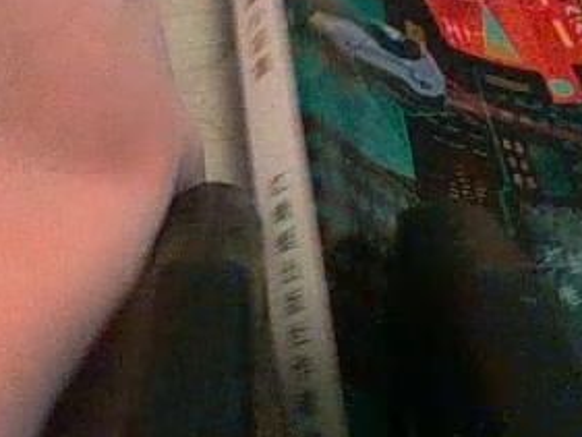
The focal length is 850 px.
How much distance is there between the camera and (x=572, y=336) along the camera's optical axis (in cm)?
7.1

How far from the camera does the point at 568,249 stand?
12.1 cm

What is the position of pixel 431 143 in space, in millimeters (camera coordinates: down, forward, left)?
(-10, 118, -19)

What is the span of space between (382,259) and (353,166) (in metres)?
0.01

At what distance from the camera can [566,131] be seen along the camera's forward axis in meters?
0.13

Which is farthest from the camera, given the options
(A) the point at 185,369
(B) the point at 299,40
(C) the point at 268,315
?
(B) the point at 299,40

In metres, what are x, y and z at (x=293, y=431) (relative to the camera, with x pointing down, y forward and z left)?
(0.023, 0.092, 0.000)

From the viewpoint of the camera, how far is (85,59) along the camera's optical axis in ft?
0.29

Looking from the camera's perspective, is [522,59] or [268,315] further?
[522,59]

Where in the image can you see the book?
(543,123)

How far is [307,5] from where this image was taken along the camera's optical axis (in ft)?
0.38

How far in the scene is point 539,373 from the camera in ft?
0.22

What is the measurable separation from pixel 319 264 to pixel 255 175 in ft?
0.05

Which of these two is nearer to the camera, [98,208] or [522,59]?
[98,208]

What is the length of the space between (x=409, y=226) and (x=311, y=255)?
0.043 feet

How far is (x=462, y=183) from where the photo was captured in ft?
0.39

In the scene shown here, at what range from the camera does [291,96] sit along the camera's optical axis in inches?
4.07
